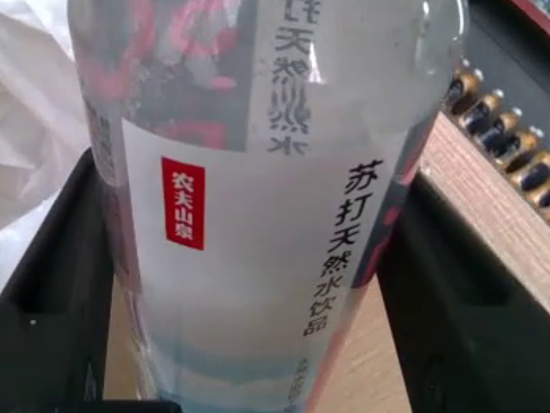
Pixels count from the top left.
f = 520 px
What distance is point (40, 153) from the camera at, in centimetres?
Depth: 33.8 centimetres.
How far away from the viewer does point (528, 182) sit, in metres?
About 1.615 metres.
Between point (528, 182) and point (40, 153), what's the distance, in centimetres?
155.2 centimetres or so.
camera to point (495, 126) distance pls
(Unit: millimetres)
It's roughly 1646 millimetres from the lens.
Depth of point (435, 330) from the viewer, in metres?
It's about 0.087 metres away.
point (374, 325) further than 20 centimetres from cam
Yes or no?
yes
